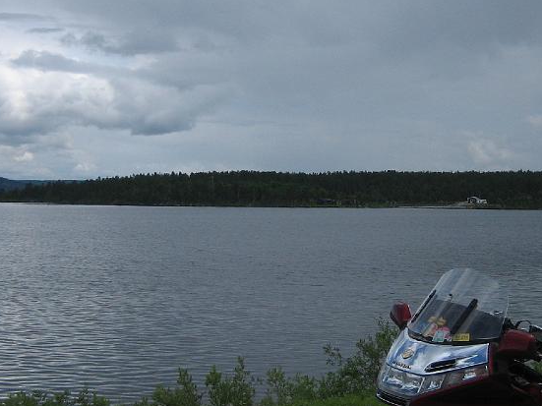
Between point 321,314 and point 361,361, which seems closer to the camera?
point 361,361

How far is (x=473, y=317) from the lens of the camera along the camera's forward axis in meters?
5.68

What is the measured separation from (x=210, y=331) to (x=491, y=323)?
19.7 meters

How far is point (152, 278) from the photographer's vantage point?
42288 millimetres

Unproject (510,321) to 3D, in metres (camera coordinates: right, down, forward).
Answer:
(1.63, 0.81, 5.90)

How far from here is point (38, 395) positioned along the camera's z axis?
13621 mm

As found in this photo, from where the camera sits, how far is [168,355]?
21179 millimetres

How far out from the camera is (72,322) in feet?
89.2

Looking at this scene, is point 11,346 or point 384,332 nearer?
point 384,332

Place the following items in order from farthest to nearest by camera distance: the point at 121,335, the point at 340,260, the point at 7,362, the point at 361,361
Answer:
the point at 340,260 > the point at 121,335 > the point at 7,362 > the point at 361,361

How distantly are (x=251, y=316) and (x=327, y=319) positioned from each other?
269cm

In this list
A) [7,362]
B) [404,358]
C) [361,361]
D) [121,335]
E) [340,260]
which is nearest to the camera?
[404,358]

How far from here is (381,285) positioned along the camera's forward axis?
36.5 metres

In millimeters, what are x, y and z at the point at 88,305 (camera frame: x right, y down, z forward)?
(-6572, 3694, 31880)

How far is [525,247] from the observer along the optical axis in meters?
61.8

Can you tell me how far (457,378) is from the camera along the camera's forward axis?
5.45 m

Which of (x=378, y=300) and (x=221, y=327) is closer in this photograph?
(x=221, y=327)

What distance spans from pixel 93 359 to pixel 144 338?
122 inches

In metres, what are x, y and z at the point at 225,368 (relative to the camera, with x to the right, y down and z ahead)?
(-0.99, 3.64, 19.29)

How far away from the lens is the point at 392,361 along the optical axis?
5.70 meters

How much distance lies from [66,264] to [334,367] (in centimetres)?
3549

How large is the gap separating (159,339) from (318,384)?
882 cm

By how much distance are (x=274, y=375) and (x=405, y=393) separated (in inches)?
360
